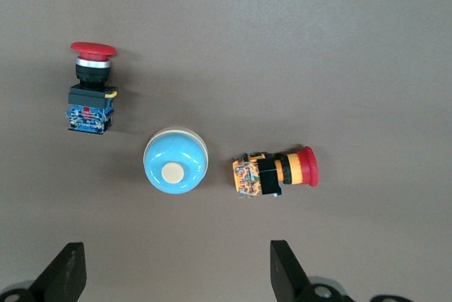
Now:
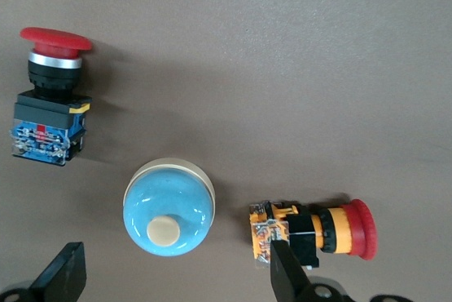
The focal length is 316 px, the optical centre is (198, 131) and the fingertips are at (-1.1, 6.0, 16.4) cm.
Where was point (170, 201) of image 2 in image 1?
[175, 153]
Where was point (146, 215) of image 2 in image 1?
[159, 163]
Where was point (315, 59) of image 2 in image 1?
[269, 50]
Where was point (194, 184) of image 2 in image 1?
[192, 142]
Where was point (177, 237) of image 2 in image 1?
[182, 177]
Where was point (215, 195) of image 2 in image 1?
[207, 149]
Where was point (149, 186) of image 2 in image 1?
[161, 145]
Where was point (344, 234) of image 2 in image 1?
[296, 169]
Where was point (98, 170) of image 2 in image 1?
[123, 139]
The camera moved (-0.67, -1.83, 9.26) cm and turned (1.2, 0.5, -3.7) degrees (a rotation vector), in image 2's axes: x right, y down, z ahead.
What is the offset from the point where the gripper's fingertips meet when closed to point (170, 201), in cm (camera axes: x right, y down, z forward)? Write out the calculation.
Same point in image 1: (175, 153)
Lens distortion: small
Without the rotation = (175, 153) rotated by (-1.2, -0.5, 3.7) degrees = (171, 158)
Parallax in y = 158 - 201 = -43 px
Pixels from centre = 158 - 131 = 27 px
Depth = (focal length × move down - pixels from centre × move ahead) / parallax = (316 × (-1.83) - 27 × 9.26) / (-43) = (-578.28 - 250.02) / (-43) = -828.3 / (-43) = 19.3 cm
Right of the camera = (x - centre x) × depth / focal length = (170 - 198) × 19.3 / 316 = -1.7 cm
Down from the camera = (y - centre y) × depth / focal length = (201 - 131) × 19.3 / 316 = 4.3 cm
From the fingertips = (right, down, depth) - fingertips = (-1.7, 4.3, 19.3) - (-1.1, 6.0, 16.4) = (-0.6, -1.7, 2.9) cm
Would the fingertips close on that exact spot? no
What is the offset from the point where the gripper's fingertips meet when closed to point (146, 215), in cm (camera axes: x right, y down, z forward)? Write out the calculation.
Same point in image 1: (159, 163)
Lens distortion: small
Without the rotation = (159, 163) rotated by (-1.2, -0.5, 3.7) degrees = (154, 167)
Parallax in y = 167 - 215 = -48 px
Pixels from centre = 167 - 131 = 36 px
Depth = (focal length × move down - pixels from centre × move ahead) / parallax = (316 × (-1.83) - 36 × 9.26) / (-48) = (-578.28 - 333.36) / (-48) = -911.64 / (-48) = 19.0 cm
Right of the camera = (x - centre x) × depth / focal length = (146 - 198) × 19.0 / 316 = -3.1 cm
Down from the camera = (y - centre y) × depth / focal length = (215 - 131) × 19.0 / 316 = 5.1 cm
From the fingertips = (right, down, depth) - fingertips = (-3.1, 5.1, 19.0) - (-1.1, 6.0, 16.4) = (-2.0, -0.9, 2.6) cm
Would the fingertips close on that exact spot? no
